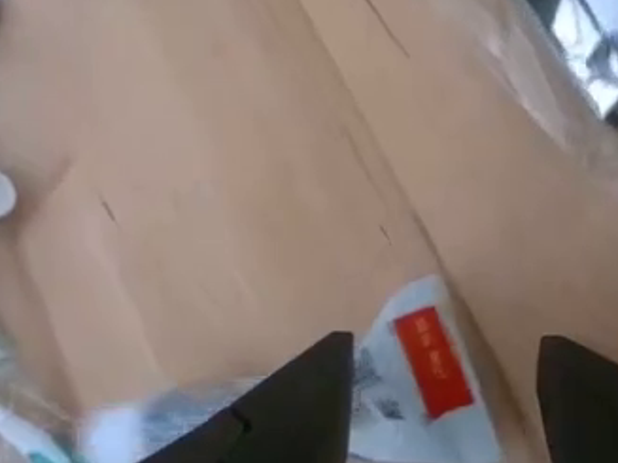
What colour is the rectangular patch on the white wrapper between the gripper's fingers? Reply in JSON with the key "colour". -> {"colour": "red"}
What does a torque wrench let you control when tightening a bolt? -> How much turning force is applied
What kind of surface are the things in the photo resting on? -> They are resting on a light brown surface with a few dark scratch-like marks.
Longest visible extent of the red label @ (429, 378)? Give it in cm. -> 2
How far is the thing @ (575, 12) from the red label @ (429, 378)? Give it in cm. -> 7
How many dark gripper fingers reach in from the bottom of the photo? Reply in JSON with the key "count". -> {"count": 2}
